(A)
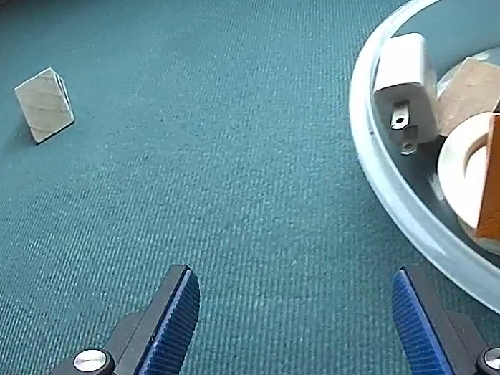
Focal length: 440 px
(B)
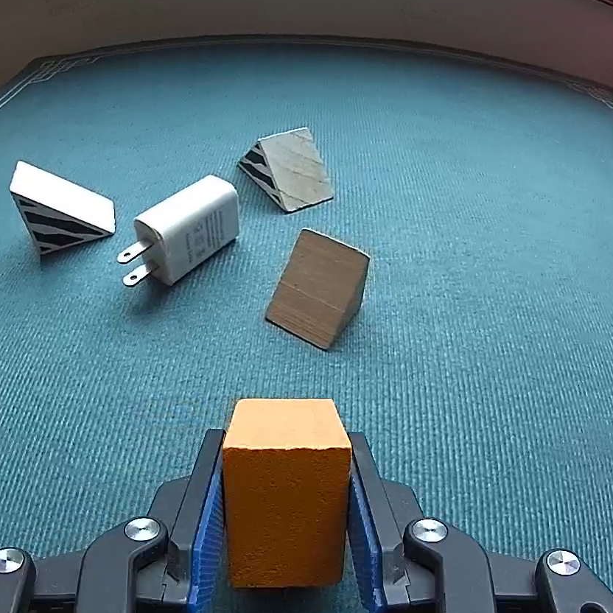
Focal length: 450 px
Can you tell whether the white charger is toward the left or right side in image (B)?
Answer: Left
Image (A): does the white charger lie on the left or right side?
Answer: Right
